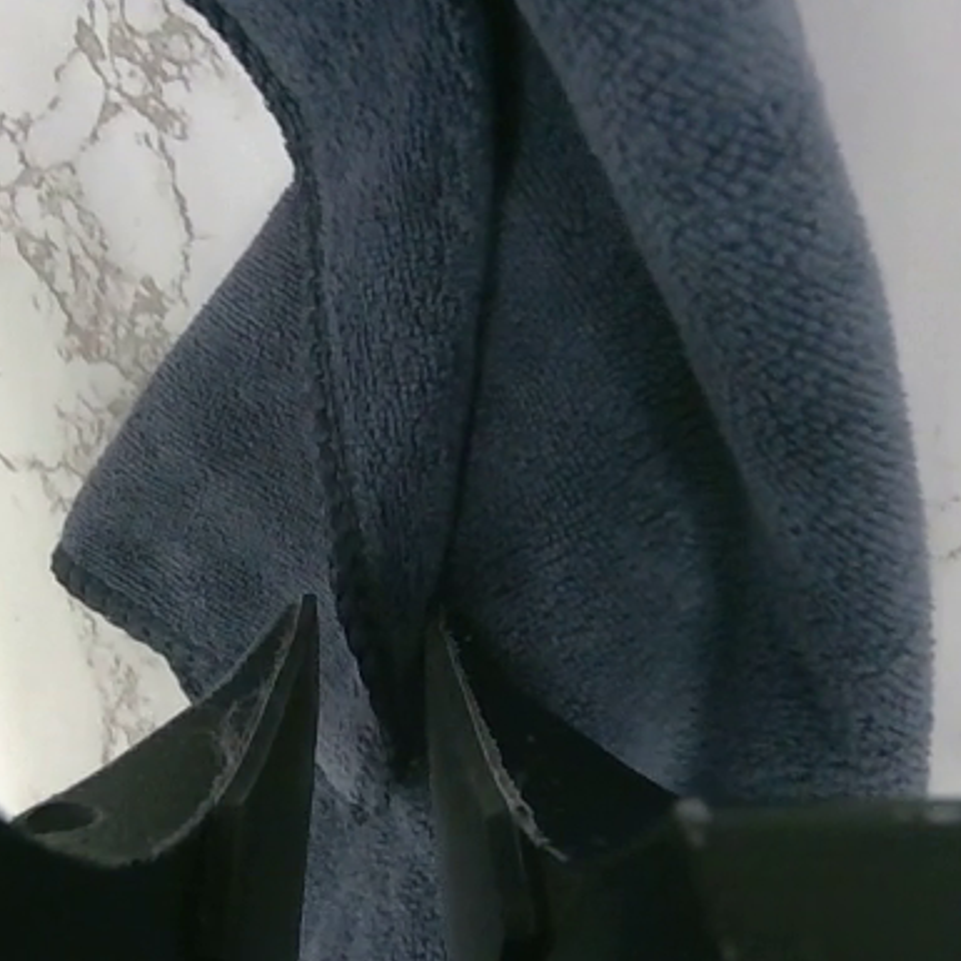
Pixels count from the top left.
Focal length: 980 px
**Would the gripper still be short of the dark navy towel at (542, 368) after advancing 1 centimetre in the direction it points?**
yes

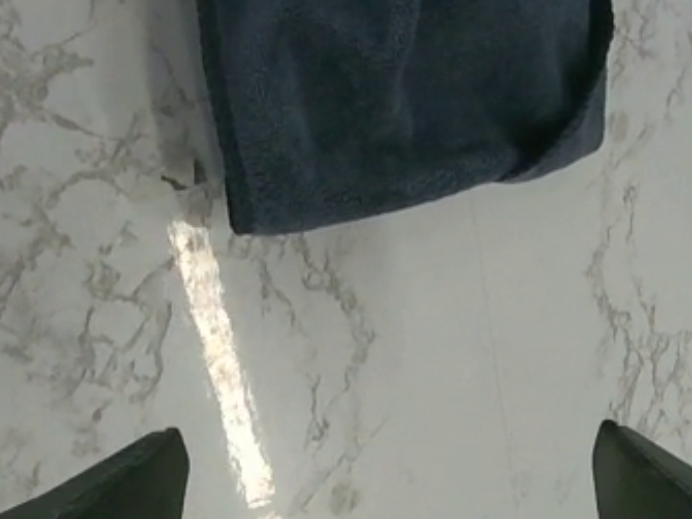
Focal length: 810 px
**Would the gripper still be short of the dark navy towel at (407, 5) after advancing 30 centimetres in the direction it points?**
no

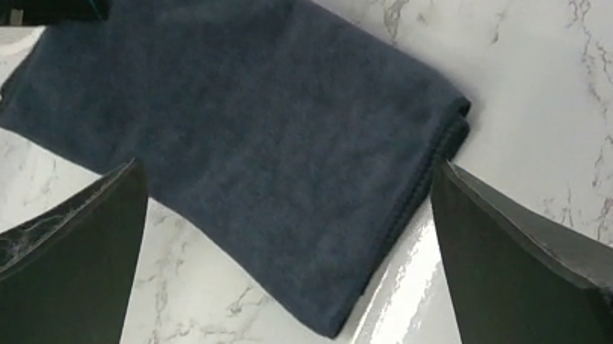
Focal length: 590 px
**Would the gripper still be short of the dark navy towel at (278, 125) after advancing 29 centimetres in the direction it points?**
no

